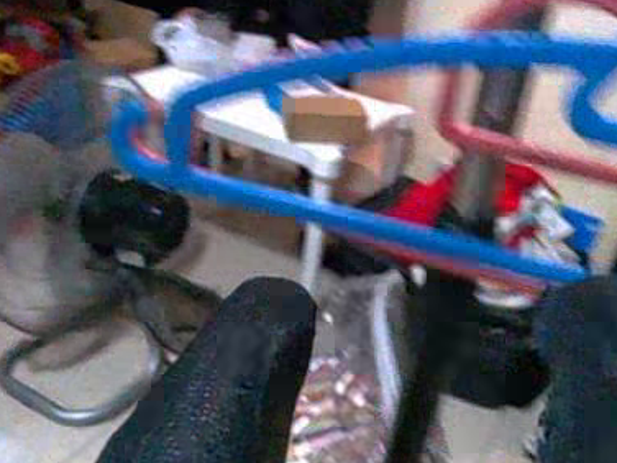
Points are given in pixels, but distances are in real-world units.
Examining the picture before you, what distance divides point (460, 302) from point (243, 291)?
0.743ft

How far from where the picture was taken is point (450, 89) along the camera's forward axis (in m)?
0.263

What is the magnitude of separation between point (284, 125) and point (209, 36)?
1.109 ft

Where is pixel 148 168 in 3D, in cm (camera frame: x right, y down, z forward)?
(-6.3, -2.5, 27.1)

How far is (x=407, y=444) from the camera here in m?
0.368

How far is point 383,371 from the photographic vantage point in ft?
2.921

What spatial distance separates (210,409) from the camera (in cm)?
6.8

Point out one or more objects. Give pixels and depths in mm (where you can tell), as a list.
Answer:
- fan (63,202): 1156 mm
- blue hanger (506,56)

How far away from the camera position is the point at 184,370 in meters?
0.072

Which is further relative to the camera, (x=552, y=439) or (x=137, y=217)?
(x=137, y=217)

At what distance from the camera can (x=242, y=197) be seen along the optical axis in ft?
0.810

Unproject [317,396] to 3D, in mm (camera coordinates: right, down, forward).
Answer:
(15, 258, 1037)

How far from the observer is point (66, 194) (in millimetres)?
1158

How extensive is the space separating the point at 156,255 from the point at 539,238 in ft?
2.332

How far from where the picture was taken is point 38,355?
1.289 m

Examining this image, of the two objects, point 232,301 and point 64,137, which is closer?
point 232,301

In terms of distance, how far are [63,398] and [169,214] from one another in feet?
1.263

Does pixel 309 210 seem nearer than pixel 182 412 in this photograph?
No
